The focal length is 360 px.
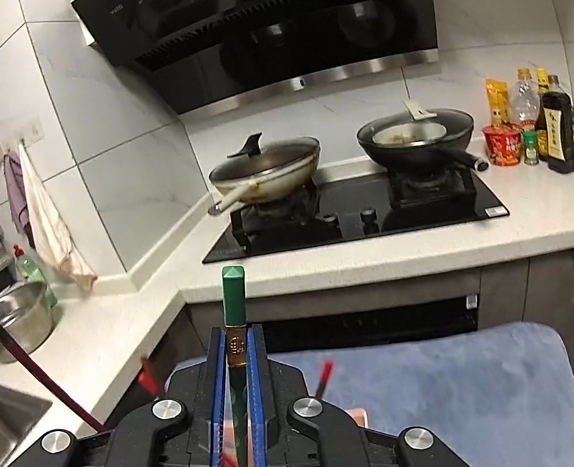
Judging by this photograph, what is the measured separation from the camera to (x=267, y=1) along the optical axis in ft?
2.444

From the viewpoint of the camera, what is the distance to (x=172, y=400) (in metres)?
0.074

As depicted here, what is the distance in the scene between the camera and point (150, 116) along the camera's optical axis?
41.22 inches

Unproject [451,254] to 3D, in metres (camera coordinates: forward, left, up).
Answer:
(0.653, -0.324, -0.037)

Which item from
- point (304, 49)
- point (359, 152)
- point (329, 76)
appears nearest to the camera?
point (304, 49)

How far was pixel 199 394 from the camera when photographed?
8.1 centimetres

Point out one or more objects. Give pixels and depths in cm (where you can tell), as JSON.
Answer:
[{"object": "blue mat", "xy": [466, 411], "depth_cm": 39.8}, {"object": "green chopstick", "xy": [235, 382]}]

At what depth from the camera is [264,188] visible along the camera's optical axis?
0.890m

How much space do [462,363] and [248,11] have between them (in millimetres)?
902

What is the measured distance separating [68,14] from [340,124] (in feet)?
3.000

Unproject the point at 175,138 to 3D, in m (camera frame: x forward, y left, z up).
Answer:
(1.188, 0.384, 0.339)

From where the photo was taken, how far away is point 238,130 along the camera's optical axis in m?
1.231

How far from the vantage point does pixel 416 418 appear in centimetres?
41.8

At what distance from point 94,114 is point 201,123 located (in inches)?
19.06

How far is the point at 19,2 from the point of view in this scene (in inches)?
21.46

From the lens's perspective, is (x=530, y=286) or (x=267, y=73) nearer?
(x=530, y=286)

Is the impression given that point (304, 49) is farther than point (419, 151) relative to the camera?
Yes

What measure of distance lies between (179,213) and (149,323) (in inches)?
20.07
